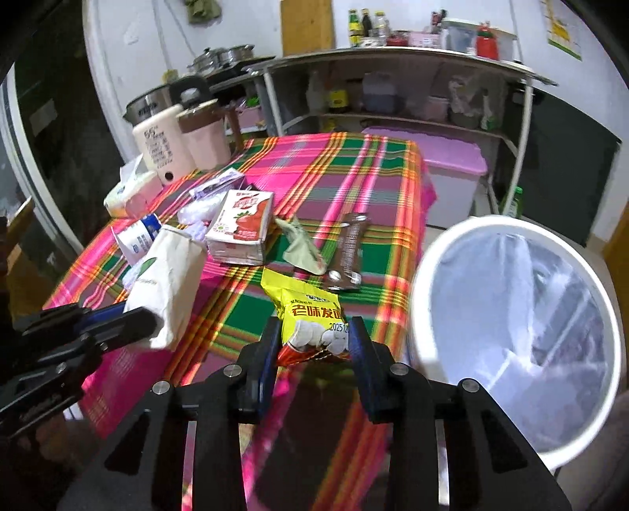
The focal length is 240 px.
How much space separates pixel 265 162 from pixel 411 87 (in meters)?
1.01

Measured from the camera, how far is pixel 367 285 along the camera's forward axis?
182mm

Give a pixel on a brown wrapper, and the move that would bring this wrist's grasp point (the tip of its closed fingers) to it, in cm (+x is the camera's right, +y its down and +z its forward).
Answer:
(350, 250), offset (3.0, -4.8, 6.9)

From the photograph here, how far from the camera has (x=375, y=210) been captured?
245 millimetres

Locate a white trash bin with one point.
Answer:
[519, 314]

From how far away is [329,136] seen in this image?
41.2 centimetres

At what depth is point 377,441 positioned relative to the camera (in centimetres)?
10.9

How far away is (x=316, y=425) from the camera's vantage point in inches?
4.69

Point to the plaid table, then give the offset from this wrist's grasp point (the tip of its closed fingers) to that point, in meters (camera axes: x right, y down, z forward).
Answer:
(353, 177), offset (0.053, -0.151, 0.171)

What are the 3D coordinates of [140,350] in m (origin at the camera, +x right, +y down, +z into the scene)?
(-0.109, 0.054, 0.118)

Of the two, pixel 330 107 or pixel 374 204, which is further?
pixel 330 107

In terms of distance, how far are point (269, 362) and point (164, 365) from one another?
13.4 centimetres

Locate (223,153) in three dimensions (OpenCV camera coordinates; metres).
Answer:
(-0.174, -0.216, 0.414)

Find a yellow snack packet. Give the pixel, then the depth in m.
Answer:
[310, 314], 0.108 m

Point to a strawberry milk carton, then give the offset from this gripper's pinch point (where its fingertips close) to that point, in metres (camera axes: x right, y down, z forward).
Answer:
(240,224), offset (-0.066, -0.073, 0.078)

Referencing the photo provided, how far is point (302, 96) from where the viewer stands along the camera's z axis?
1021mm

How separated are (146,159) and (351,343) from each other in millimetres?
529

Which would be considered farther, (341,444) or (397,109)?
(397,109)

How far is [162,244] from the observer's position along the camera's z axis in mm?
140

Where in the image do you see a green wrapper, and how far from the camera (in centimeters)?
(302,248), 19.7 centimeters

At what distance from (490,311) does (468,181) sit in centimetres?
65.2

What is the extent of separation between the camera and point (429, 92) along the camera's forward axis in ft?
2.82

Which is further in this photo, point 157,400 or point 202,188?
point 202,188
